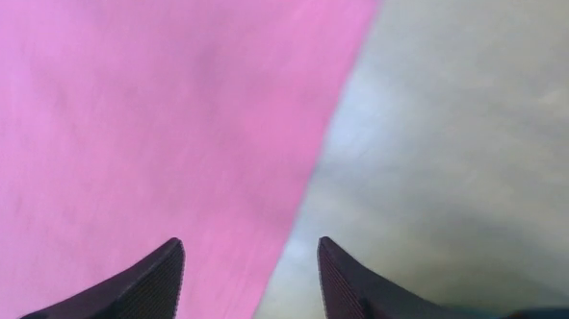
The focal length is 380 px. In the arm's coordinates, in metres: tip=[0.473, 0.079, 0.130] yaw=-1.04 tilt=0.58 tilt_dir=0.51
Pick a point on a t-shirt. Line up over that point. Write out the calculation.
T-shirt: pixel (126, 108)
Going straight down, the gripper lands at: (253, 177)
Offset right in the picture: about -0.080 m
Offset up in the picture: about 0.047 m
Picture right, in the arm's axes = (cos(yaw), sin(yaw)) = (cos(-1.04), sin(-1.04)) = (0.506, -0.862)
Picture up, in the arm's axes = (-sin(yaw), cos(yaw)) = (0.862, 0.506)
Move = offset right * picture right + offset up * picture up = -0.080 * (0.506, -0.862) + 0.047 * (0.862, 0.506) = (0.000, 0.093) m
Target = tip + move = (0.473, 0.079) + (0.000, 0.093) = (0.473, 0.172) m
Distance to move = sqrt(0.000^2 + 0.093^2) = 0.093 m
Lined up before moving (within 0.02 m)? 0.093 >= 0.02, so no
